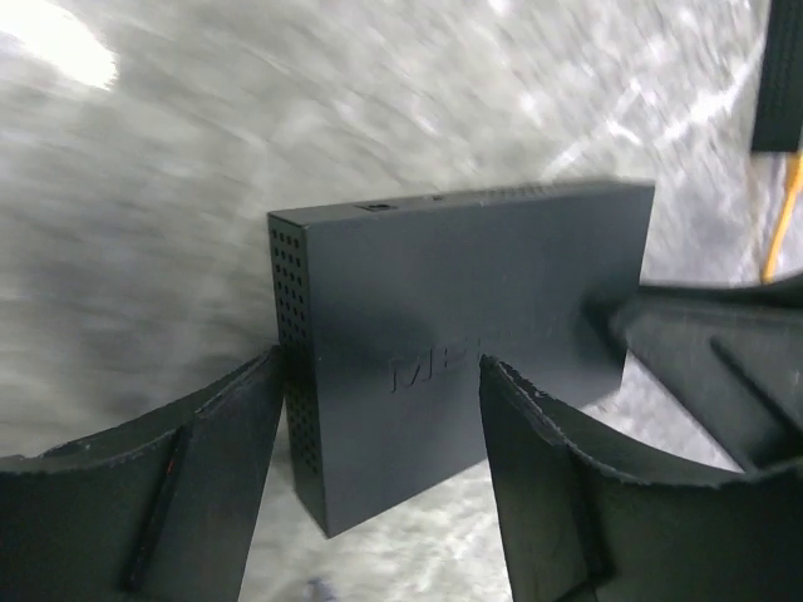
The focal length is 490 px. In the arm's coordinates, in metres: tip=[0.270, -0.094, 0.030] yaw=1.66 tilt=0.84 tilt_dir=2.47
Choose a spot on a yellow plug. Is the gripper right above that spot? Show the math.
Yellow plug: at (796, 166)
Going straight down, the gripper lands at: (380, 362)
Gap right in the picture ≈ 0.330 m
Gap up in the picture ≈ 0.053 m
Picture right, in the arm's axes = (cos(yaw), sin(yaw)) = (cos(1.66), sin(1.66)) = (-0.089, 0.996)
Picture up, in the arm's axes = (-sin(yaw), cos(yaw)) = (-0.996, -0.089)
Move = gap right × picture right + gap up × picture up = 0.330 × (-0.089, 0.996) + 0.053 × (-0.996, -0.089) = (-0.082, 0.324) m
New position = tip + move = (0.270, -0.094) + (-0.082, 0.324) = (0.188, 0.230) m
Length of the move = √((-0.082)² + 0.324²) = 0.334 m
Lined up (within 0.02 m)? 0.334 ≥ 0.02, so no
